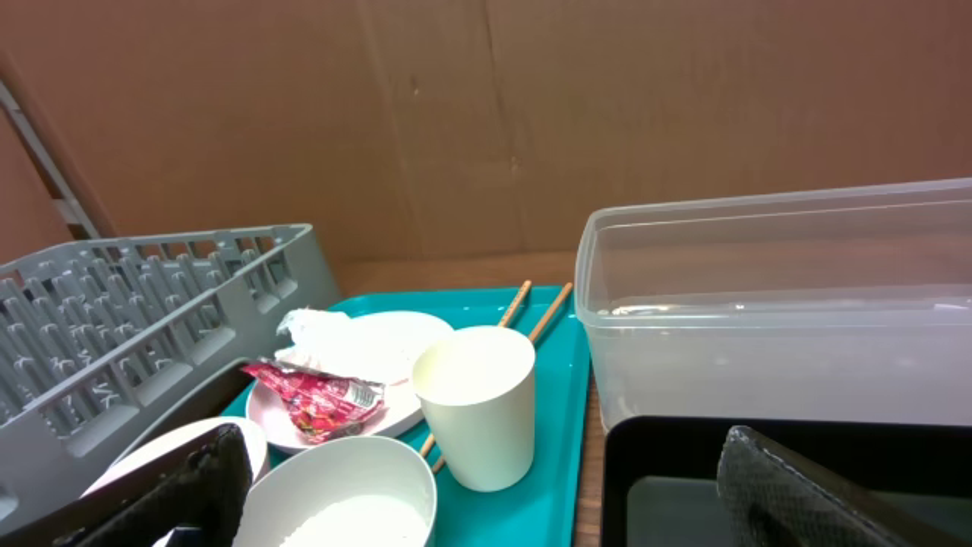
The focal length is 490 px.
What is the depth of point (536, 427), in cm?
35.5
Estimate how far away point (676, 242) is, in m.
0.432
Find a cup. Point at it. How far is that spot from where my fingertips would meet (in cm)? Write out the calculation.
Where the fingertips would meet: pixel (480, 452), depth ≈ 9.5 cm
Cup: pixel (474, 382), depth ≈ 33.8 cm
Forward = object depth - fingertip depth = 33.8 - 9.5 = 24.3 cm
Right of the fingertips ≈ -0.5 cm
Down from the fingertips ≈ 4.1 cm
Distance = √(forward² + right² + down²) = √(24.3² + (-0.5)² + 4.1²) = 24.6 cm
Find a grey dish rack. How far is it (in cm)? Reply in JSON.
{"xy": [132, 312], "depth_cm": 62.4}
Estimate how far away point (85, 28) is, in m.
0.685
